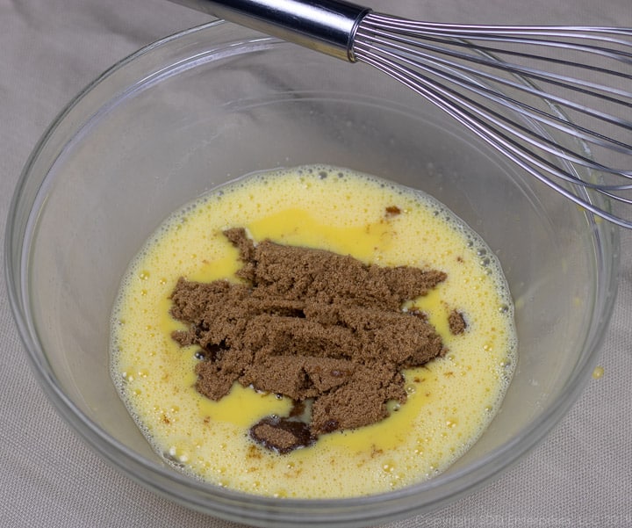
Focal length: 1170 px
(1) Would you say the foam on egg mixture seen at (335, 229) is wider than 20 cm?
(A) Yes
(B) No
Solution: B
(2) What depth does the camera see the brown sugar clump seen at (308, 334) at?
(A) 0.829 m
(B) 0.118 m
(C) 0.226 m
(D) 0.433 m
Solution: D
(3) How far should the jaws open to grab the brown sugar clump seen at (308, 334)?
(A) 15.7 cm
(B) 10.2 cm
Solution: B
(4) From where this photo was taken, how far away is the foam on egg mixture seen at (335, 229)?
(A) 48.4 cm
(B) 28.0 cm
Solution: A
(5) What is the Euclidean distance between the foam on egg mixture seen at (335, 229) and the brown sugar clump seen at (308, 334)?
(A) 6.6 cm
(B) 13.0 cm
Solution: A
